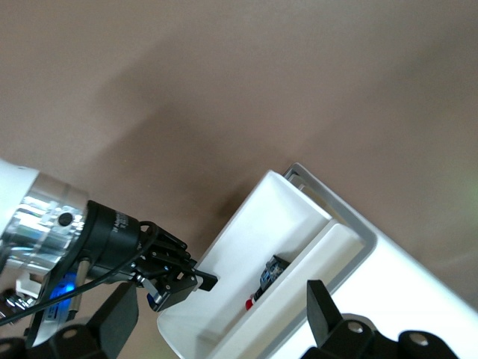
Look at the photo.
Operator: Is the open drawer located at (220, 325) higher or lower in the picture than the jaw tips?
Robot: Lower.
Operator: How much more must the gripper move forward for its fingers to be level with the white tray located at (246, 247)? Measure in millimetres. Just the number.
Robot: 213
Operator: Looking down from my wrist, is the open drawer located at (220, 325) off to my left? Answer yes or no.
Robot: Yes.
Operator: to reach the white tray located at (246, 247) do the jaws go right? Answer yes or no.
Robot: Yes.
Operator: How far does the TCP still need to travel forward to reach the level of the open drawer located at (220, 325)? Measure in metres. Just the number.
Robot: 0.230
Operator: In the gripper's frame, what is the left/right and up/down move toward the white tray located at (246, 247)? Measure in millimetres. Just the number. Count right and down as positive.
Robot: (21, 54)
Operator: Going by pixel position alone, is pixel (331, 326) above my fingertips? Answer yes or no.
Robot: No.
